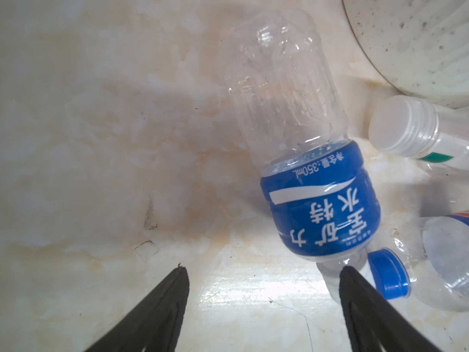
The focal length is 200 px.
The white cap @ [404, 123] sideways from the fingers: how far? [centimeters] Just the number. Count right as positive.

9.7

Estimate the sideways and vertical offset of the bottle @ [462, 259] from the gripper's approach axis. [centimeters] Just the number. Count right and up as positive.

(13.3, -2.1)

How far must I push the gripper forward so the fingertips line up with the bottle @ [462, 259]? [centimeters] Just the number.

2.7

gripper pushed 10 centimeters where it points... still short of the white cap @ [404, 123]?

no

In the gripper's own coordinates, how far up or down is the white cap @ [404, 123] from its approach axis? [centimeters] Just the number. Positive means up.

5.3

